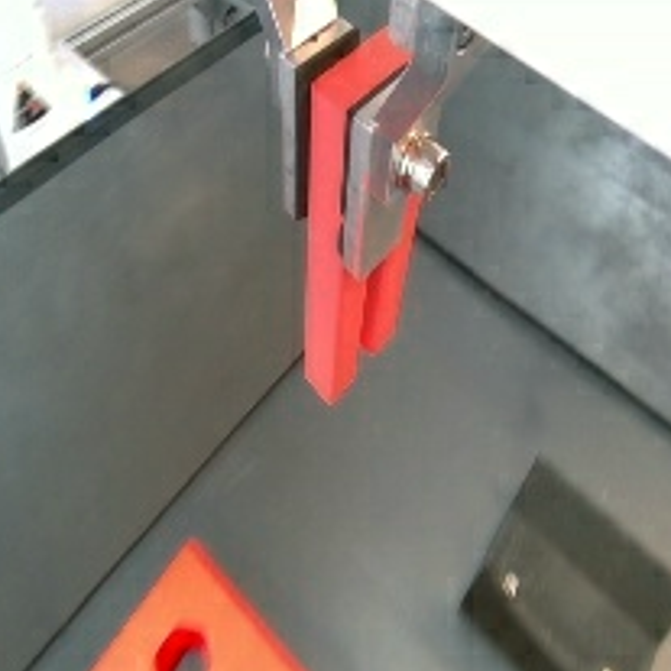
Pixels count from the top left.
Which is nearest the camera out of point column 192, row 79 and point column 487, row 377?
point column 192, row 79
Give me the depth of the dark floor located at column 134, row 358. [cm] Digits only.
39.1
Is point column 400, row 393 less than 100 cm from the camera? Yes or no?
Yes
Which of the two, point column 273, row 244 or point column 555, row 53, is further from the camera?
point column 273, row 244
Guess how far point column 270, row 601 is from the lens. [cm] Digits only.
38.6
Checking: how far is point column 283, row 212 from my camera right now (cm)? Digits only.
47.0
Distance, point column 283, row 212 to the dark floor located at column 134, row 358 (cm)? Digits only.
16.8
